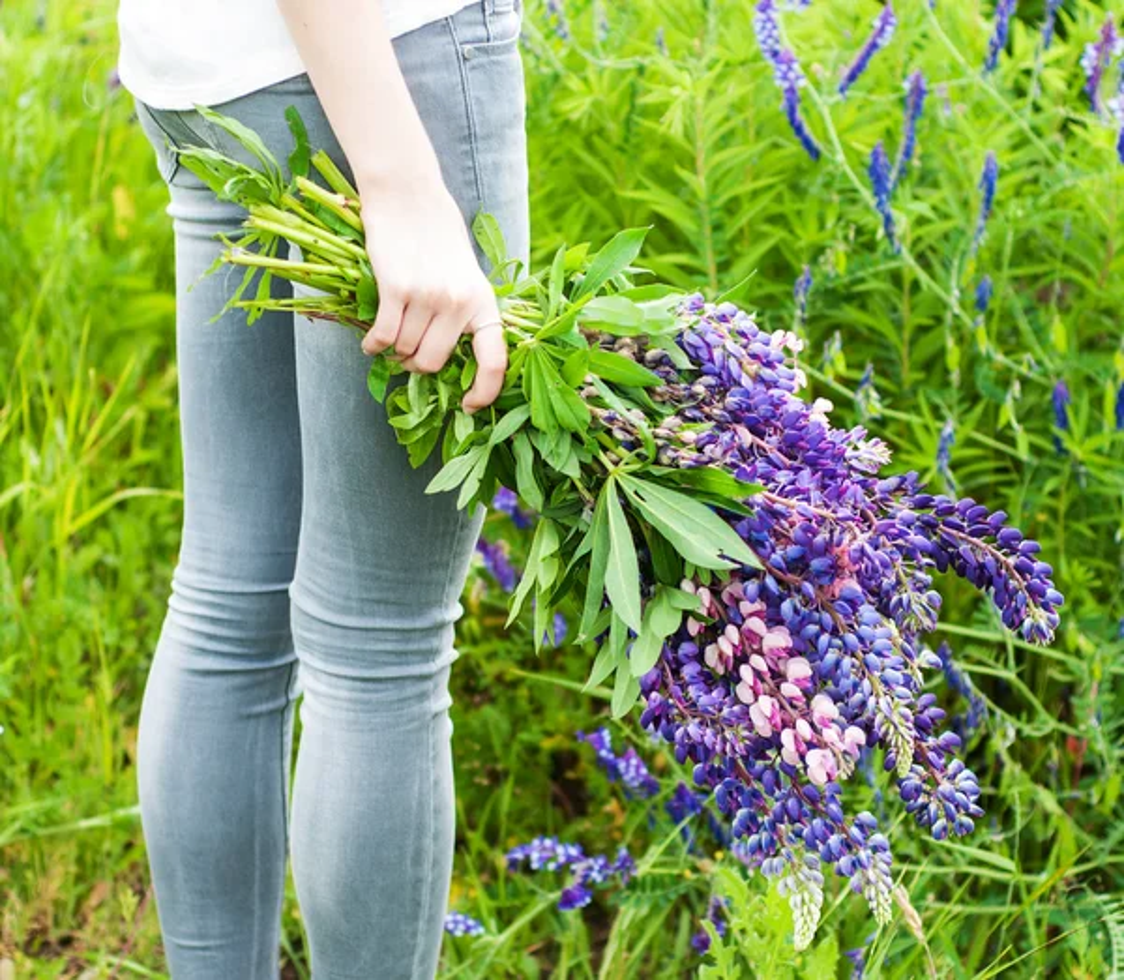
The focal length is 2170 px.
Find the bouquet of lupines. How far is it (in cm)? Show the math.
Position in the image: (684, 521)
Edges: (212, 117), (976, 799)
Span in pixels = sqrt((976 - 212)^2 + (799 - 117)^2) = 1024 px
True span: about 67.0 cm
Distance from the camera = focal length * true span / span in pixels = 2170 * 67.0 / 1024 = 142.0 cm
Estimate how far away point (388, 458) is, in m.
1.478
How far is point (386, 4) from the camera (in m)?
1.382
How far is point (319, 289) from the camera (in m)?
1.433
